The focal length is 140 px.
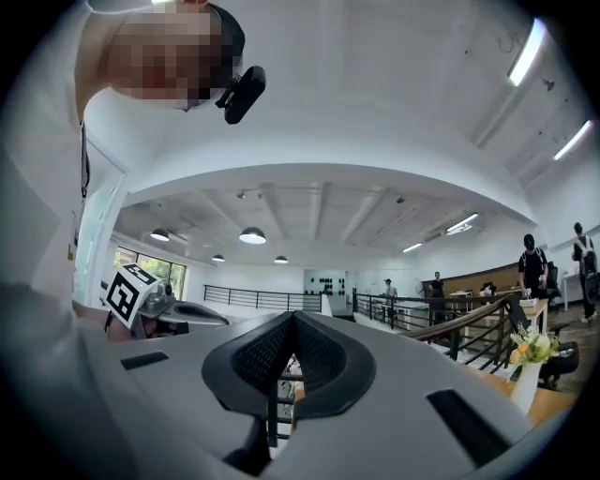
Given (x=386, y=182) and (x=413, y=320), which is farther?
(x=413, y=320)

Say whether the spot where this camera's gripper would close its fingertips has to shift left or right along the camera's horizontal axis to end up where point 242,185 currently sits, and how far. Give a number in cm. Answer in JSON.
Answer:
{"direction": "left", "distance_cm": 48.9}

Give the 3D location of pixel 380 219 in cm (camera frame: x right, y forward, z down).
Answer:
(263.4, 423.3, -64.9)

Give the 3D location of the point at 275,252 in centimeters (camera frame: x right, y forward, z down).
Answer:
(-106.6, 613.6, 57.1)

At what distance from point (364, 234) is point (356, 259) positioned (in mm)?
1371

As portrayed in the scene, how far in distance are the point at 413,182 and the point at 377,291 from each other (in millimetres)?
6307

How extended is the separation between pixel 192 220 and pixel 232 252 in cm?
229.2

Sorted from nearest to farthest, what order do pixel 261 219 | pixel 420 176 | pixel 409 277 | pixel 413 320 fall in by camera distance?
pixel 420 176, pixel 413 320, pixel 261 219, pixel 409 277

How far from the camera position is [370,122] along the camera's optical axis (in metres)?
1.11

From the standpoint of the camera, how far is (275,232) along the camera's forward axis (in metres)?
5.38

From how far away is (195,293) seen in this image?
5.02 m

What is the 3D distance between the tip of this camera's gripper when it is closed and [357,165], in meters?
1.07

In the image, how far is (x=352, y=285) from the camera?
6293 mm

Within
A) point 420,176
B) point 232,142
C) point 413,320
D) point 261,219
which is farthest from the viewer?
point 261,219

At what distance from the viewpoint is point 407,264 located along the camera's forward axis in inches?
231.54

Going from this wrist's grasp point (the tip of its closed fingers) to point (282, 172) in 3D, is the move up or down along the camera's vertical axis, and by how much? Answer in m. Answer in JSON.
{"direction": "up", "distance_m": 0.559}

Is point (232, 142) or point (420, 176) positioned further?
point (232, 142)

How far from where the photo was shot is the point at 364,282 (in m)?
6.28

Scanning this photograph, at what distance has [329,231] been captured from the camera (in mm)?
5364

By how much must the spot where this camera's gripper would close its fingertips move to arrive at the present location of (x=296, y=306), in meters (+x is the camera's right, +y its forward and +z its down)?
(-0.107, 5.525, 2.745)

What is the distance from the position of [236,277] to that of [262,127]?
5.92m

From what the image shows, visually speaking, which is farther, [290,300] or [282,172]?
[290,300]

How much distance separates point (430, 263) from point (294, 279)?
235.97 inches

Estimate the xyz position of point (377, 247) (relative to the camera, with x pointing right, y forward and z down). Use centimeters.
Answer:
(368.7, 620.1, 34.8)

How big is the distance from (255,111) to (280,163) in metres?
0.99

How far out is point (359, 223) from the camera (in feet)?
14.69

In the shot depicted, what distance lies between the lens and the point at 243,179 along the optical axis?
1.07 metres
